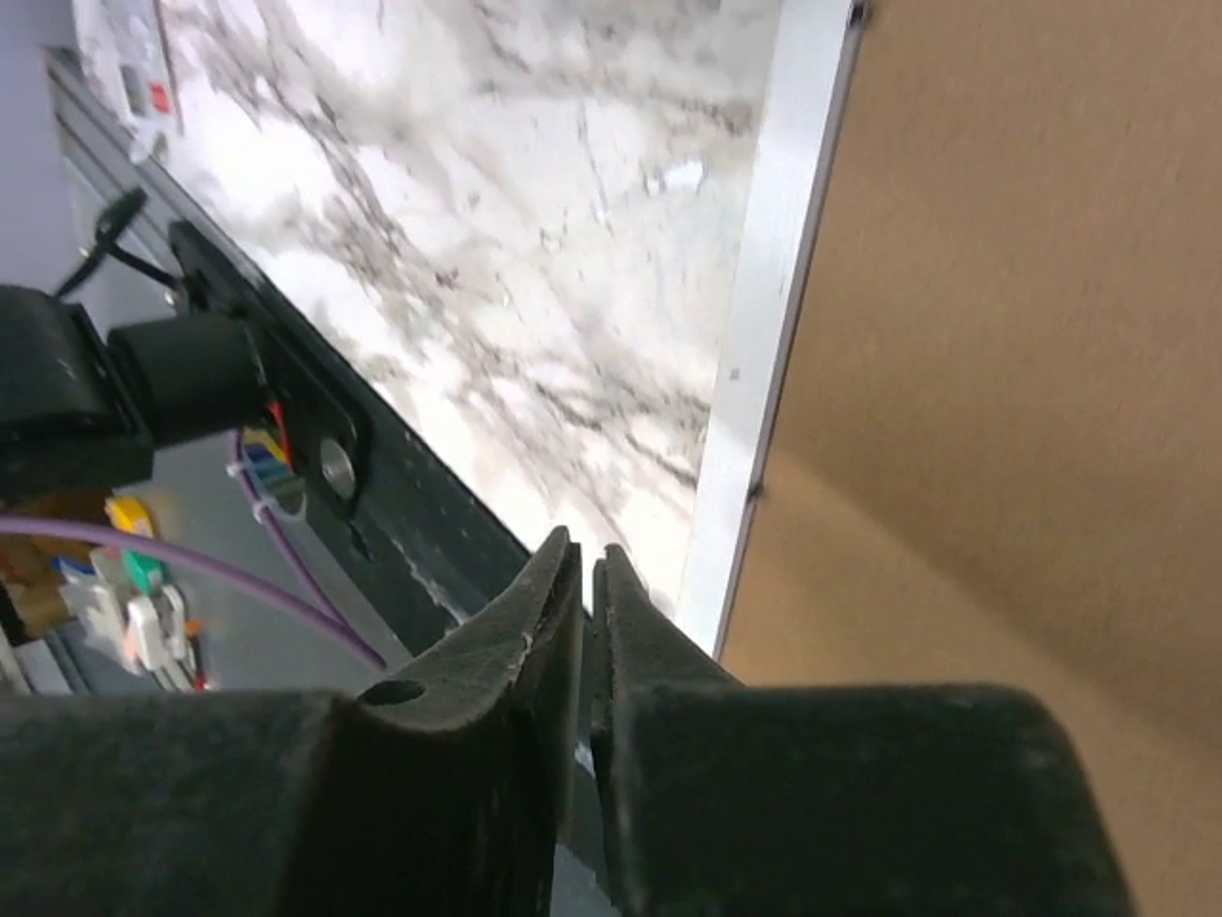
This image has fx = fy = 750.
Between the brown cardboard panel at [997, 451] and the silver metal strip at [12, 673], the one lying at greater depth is the silver metal strip.
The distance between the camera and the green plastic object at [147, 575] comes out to 713 mm.
